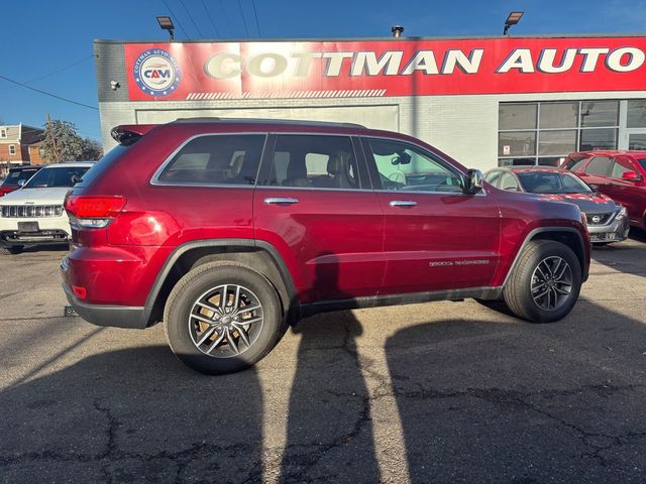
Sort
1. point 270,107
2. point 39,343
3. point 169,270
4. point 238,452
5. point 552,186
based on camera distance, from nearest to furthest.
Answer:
1. point 238,452
2. point 169,270
3. point 39,343
4. point 552,186
5. point 270,107

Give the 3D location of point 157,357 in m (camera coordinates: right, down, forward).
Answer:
(-1.38, 0.97, 3.85)

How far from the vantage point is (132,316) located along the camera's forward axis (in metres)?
3.29

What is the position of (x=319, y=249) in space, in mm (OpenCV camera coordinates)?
(-28, 59, 3594)

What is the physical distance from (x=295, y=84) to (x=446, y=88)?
15.6 feet

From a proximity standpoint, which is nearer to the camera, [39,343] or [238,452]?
[238,452]

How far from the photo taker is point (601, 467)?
2338mm

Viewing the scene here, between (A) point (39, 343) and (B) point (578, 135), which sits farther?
(B) point (578, 135)

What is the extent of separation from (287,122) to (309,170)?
486mm

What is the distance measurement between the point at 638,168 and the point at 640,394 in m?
7.48

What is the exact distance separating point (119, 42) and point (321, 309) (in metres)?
13.4

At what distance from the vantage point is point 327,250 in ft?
11.9

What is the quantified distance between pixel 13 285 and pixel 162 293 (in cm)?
439

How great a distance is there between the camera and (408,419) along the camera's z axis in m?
2.82

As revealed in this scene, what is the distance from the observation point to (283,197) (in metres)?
3.50

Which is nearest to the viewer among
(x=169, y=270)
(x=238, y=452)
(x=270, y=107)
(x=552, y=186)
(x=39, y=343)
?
(x=238, y=452)

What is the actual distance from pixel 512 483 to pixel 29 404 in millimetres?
3002

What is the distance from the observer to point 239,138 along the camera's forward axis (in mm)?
3621

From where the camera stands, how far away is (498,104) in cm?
1461

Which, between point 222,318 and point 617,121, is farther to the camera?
point 617,121

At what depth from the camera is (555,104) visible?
15.0m

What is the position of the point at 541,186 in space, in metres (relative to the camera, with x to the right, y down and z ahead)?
(4.11, -1.05, 8.63)

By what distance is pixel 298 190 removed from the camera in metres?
3.58
